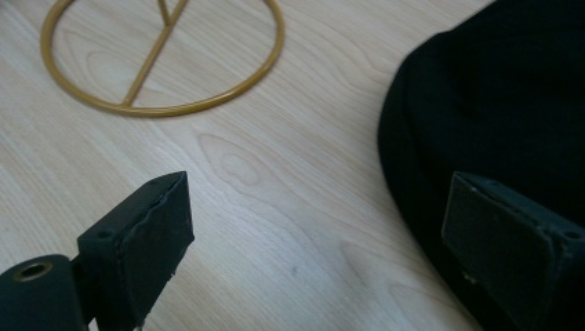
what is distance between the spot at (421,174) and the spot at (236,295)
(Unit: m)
0.098 m

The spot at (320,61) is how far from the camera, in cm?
20.7 cm

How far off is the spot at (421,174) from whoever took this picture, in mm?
135 mm

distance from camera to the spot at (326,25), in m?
0.226 m

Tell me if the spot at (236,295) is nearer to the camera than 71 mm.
No

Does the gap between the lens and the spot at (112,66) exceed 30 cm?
No

